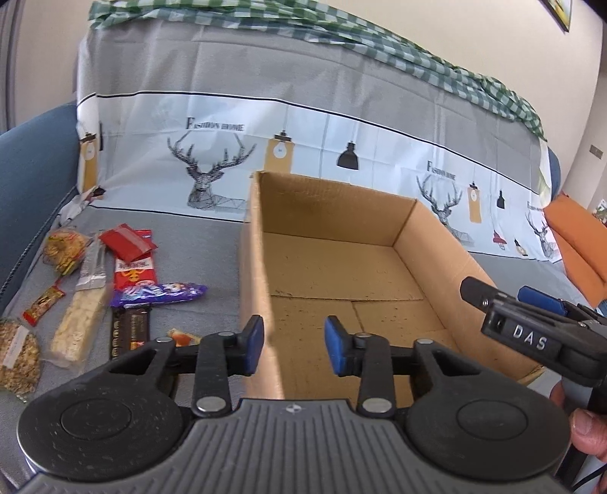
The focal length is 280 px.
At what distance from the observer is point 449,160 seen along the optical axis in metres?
0.709

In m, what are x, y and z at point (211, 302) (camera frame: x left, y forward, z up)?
(0.108, 0.347, -0.061)

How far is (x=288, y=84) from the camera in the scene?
549 millimetres

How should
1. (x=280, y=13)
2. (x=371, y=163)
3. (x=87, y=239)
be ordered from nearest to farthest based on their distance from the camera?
1. (x=87, y=239)
2. (x=280, y=13)
3. (x=371, y=163)

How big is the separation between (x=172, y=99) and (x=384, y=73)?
51.0 centimetres

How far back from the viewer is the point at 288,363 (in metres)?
0.275

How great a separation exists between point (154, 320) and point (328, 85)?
1.942 ft

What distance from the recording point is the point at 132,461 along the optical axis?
0.037m

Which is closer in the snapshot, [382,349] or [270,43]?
[382,349]

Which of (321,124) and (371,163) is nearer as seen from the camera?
(321,124)

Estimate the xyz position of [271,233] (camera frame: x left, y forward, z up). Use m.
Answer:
(0.039, 0.447, 0.033)

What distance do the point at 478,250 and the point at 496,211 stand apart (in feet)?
0.810

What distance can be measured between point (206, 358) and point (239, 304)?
10.96 inches

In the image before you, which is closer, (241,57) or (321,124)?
(241,57)

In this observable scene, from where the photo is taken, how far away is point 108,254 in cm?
34.7

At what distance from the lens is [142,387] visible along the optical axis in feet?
0.203

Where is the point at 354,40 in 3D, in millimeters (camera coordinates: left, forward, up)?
(-141, 521, 510)

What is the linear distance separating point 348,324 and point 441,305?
15.8 cm

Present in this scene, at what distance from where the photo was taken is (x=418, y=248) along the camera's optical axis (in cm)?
44.2

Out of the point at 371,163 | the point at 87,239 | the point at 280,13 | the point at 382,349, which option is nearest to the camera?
the point at 382,349

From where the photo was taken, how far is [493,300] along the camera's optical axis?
149mm

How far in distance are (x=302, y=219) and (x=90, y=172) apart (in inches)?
16.80

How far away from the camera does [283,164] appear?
60.8 cm
